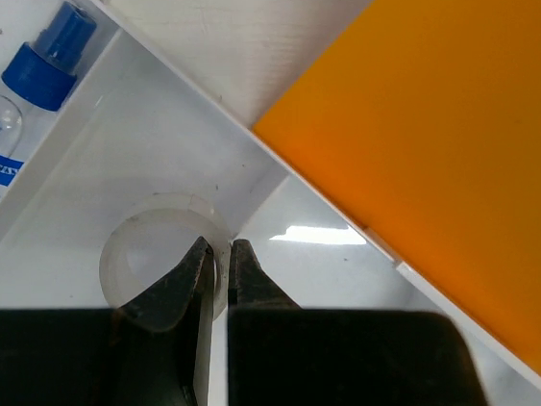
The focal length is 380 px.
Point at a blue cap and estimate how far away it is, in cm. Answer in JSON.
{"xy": [39, 70], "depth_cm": 14.0}
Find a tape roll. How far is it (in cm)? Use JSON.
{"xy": [189, 211], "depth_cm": 17.8}
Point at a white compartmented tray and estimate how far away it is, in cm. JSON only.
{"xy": [137, 133], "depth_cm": 16.9}
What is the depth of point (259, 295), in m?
0.09
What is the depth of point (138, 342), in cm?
4.4
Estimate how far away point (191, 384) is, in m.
0.08
